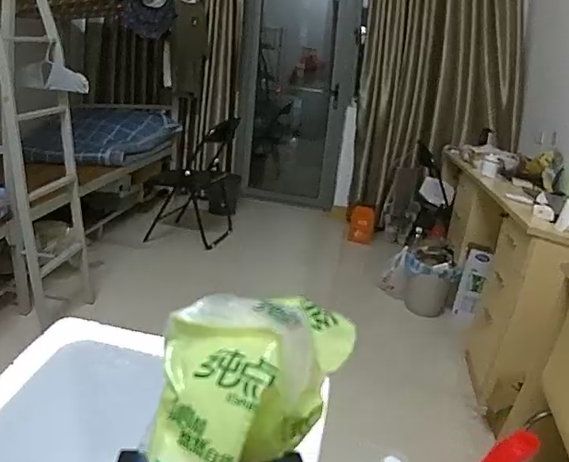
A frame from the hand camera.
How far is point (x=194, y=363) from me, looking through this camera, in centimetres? About 10.9 centimetres from the camera.
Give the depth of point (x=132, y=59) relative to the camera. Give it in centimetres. The depth is 360.9 centimetres.
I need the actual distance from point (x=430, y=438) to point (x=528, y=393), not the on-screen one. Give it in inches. 17.0 inches
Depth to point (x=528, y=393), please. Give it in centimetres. Its depth is about 127.9 centimetres.
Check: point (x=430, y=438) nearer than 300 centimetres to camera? yes
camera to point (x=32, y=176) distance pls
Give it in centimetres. 224.4 centimetres.
